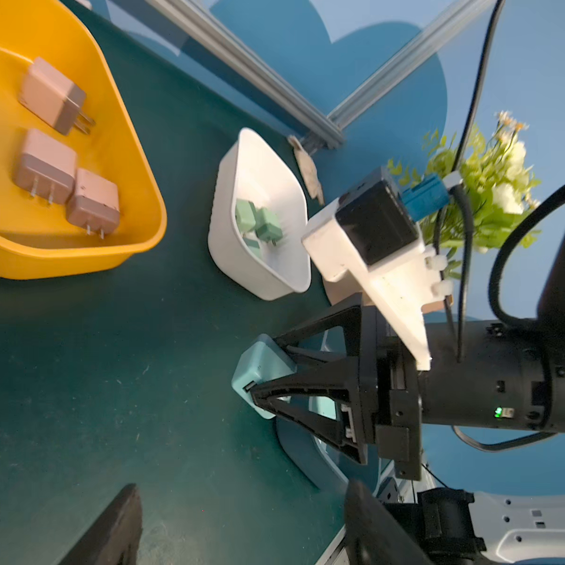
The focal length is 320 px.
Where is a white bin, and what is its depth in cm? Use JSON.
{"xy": [257, 179], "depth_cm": 55.2}
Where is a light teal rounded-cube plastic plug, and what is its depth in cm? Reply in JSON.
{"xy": [263, 363], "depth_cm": 21.7}
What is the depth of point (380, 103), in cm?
72.7
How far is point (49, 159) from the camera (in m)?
0.262
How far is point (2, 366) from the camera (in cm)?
21.8
